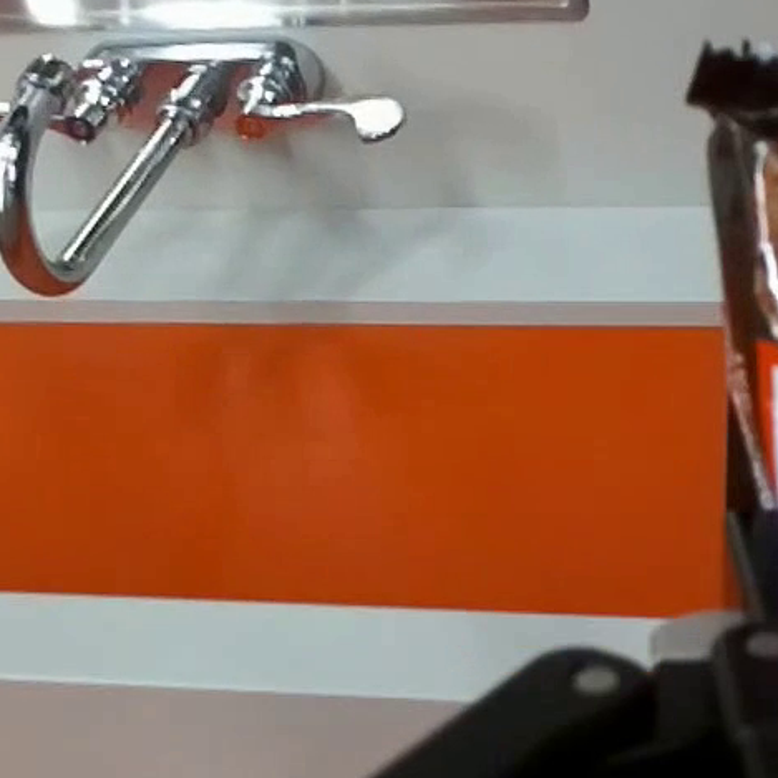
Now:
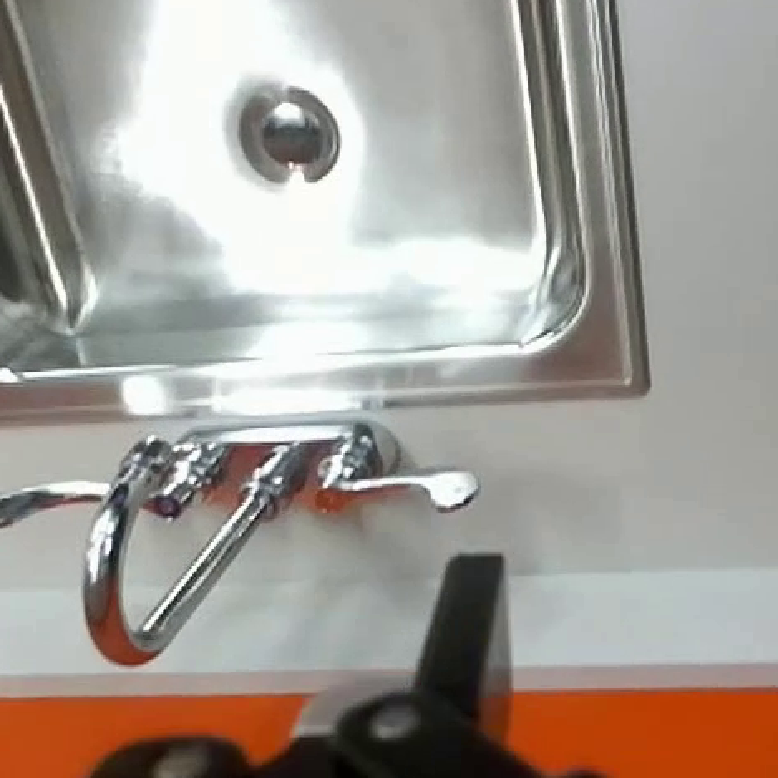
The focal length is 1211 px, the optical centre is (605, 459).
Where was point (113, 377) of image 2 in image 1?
out of view
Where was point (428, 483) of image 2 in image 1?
[354, 110]
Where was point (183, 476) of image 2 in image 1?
[94, 96]
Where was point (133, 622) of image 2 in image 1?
[50, 252]
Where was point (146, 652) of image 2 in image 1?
[67, 282]
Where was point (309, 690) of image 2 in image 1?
[247, 322]
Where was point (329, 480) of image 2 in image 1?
[249, 104]
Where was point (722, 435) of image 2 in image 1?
[664, 65]
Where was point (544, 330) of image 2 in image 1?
out of view
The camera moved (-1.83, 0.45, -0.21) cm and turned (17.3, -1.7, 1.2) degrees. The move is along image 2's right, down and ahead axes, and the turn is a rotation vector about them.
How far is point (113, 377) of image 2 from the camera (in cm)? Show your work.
In image 1: out of view, so can't triangulate
Depth ≈ 78.2 cm
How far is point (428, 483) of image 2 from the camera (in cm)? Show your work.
In image 1: (354, 110)
Lens distortion: small
Corrected for the turn = (354, 110) rotated by (-17.3, 1.7, -1.2) degrees = (397, 490)
Disparity in x = 397 − 428 = -31 px
Pixels from centre = 397 − 605 = -208 px
Depth = (focal length × move right − pixels from centre × move ahead) ÷ disparity = (1211 × (-1.83) − (-208) × (-0.21)) ÷ (-31) = (-2216.13 − 43.68) ÷ (-31) = -2259.81 ÷ (-31) = 72.9 cm
